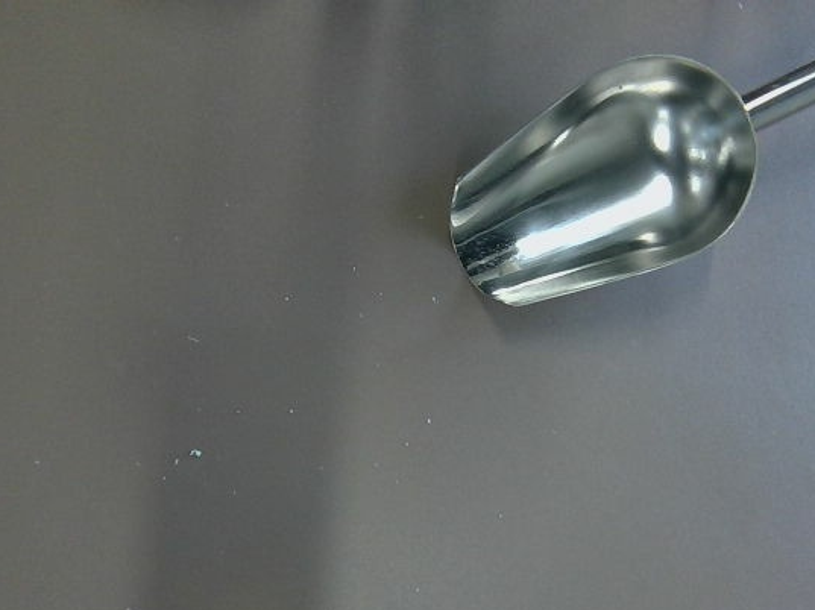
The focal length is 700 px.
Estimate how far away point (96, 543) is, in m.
0.353
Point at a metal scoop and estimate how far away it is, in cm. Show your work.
Location: (610, 181)
Opposite edges: (656, 57), (736, 217)
Size in the image = √((736 - 656)² + (217 - 57)²) = 179 px
Actual size ≈ 8.4 cm
Distance = focal length × actual size / size in the image = 700 × 8.4 / 179 = 32.8 cm
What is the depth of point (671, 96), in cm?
33.4
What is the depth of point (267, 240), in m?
0.358
